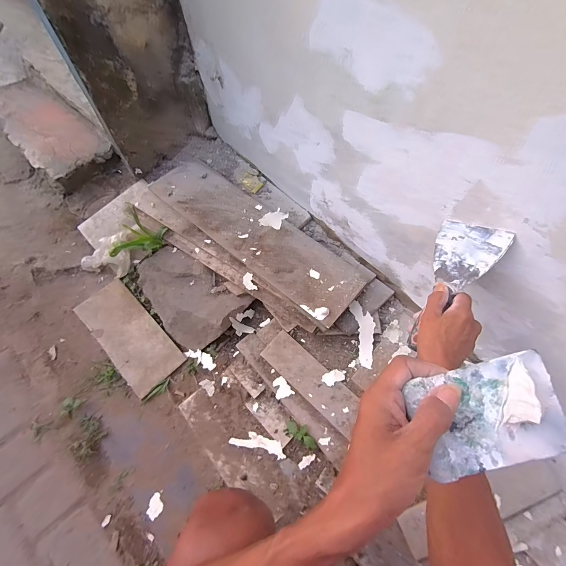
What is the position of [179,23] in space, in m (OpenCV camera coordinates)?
(-0.238, -0.593, 0.674)

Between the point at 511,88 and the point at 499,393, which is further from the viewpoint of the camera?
the point at 511,88

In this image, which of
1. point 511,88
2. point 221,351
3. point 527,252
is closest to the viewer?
point 511,88

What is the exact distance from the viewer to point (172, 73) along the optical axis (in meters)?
0.740

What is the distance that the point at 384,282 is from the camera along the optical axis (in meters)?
0.696

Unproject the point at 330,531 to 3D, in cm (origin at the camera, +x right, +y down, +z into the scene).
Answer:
(3.3, 17.2, 20.4)

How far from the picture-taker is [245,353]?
0.660 m

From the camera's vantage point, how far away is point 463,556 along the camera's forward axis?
27.7cm

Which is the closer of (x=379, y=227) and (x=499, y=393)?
(x=499, y=393)

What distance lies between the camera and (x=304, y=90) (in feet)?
1.714

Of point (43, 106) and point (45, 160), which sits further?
point (43, 106)

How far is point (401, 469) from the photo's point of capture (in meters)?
0.201

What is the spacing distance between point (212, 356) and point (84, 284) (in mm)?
429

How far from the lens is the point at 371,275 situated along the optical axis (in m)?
0.700

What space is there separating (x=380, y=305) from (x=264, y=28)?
57.4 cm

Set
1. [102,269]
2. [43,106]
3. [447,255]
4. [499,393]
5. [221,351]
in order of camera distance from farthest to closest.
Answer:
[43,106]
[102,269]
[221,351]
[447,255]
[499,393]

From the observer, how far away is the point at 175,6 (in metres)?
0.649

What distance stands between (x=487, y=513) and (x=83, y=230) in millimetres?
1013

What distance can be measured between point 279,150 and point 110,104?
41.0 cm

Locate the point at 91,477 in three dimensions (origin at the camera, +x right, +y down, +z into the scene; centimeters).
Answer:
(-39.1, 39.7, 60.1)

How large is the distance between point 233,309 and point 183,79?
602 mm

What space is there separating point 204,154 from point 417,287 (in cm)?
70.1

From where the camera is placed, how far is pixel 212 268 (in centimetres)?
71.2
